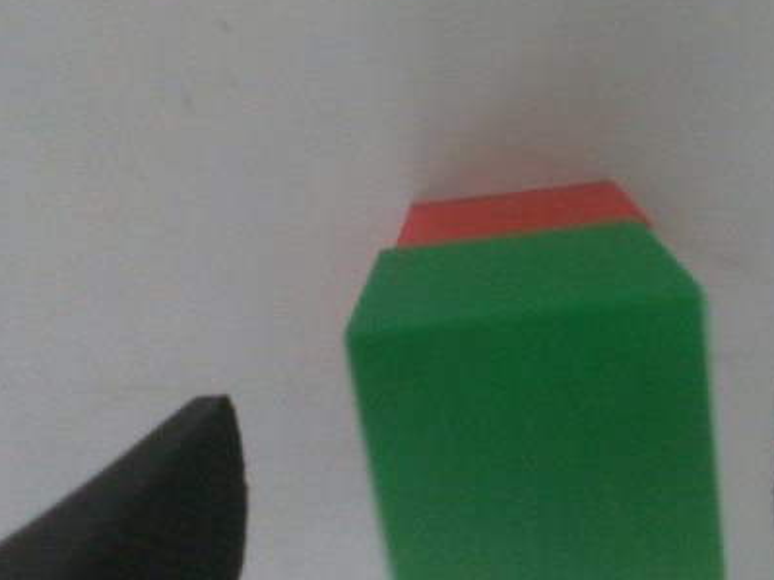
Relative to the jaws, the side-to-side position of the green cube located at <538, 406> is 0.1 inches to the right.
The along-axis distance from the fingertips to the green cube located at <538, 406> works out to 0.2 inches.
